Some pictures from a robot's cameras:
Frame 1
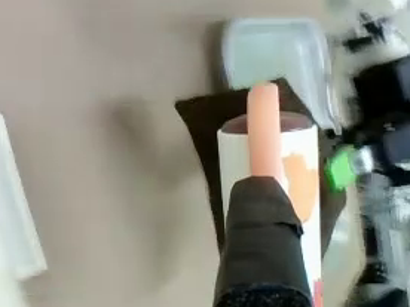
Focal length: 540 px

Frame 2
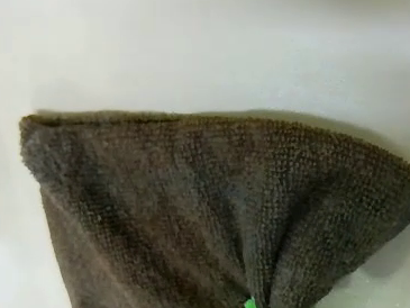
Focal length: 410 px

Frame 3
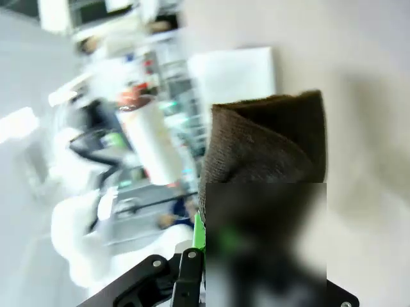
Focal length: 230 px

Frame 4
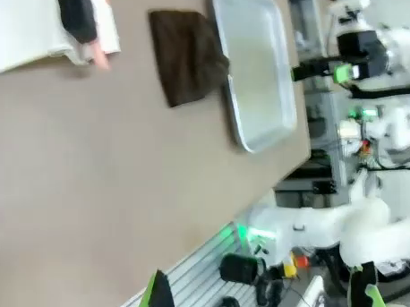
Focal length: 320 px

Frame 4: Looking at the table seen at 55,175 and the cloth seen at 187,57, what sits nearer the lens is the table.
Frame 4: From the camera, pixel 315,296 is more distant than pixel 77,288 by 755 millimetres.
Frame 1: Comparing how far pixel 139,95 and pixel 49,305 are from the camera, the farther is pixel 139,95.
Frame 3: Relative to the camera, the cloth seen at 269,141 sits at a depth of 126 millimetres.
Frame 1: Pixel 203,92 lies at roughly 557 millimetres from the camera.
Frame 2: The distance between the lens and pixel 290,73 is 127 millimetres.
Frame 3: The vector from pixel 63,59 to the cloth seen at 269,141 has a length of 4599 millimetres.
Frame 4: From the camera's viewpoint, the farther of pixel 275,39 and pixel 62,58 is pixel 275,39.
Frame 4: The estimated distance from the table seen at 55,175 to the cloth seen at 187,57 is 299 millimetres.
